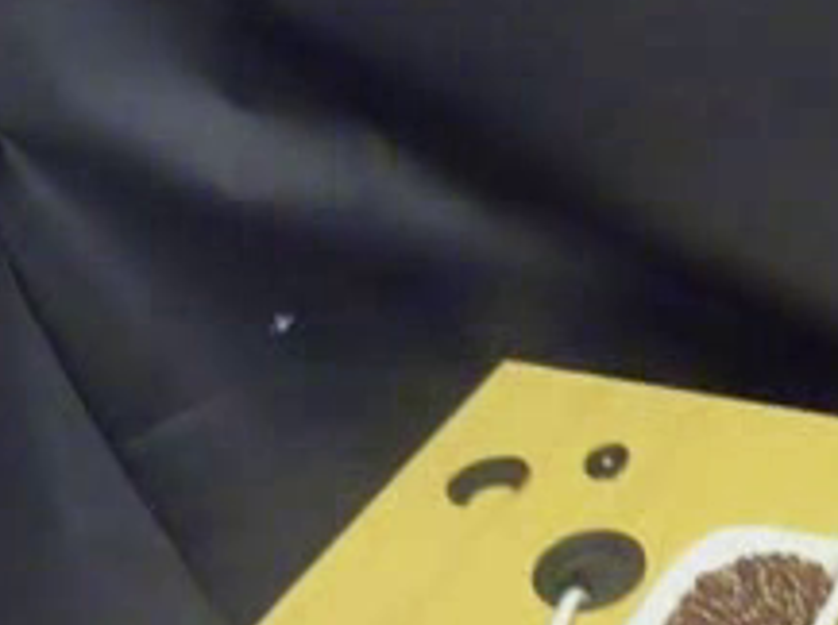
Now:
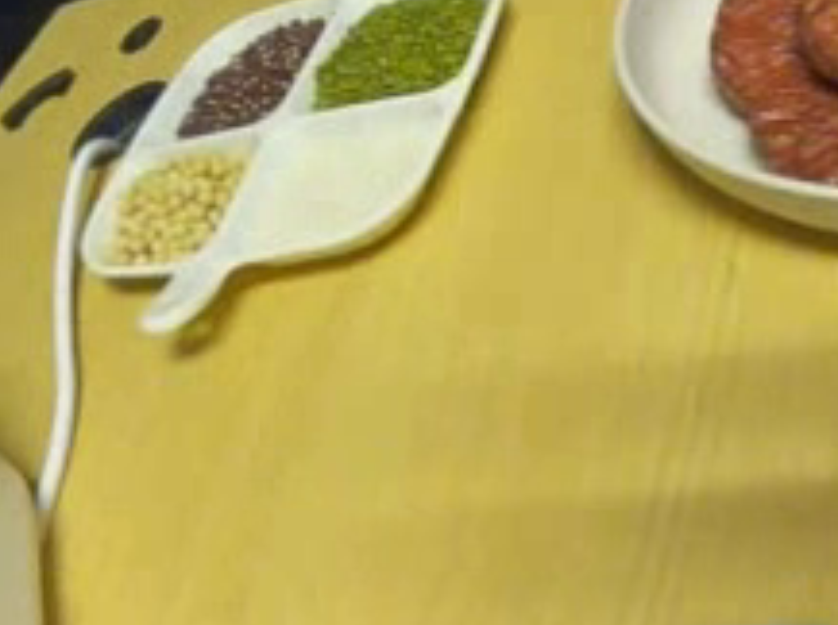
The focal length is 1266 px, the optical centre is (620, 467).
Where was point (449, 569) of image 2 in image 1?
out of view
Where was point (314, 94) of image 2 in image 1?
out of view
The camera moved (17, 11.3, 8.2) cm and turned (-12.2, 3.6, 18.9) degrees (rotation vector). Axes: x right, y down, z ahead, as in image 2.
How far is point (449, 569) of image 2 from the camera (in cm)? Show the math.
In image 1: out of view, so can't triangulate
Depth ≈ 30.7 cm
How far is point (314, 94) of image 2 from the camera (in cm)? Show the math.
In image 1: out of view, so can't triangulate
Depth ≈ 43.5 cm
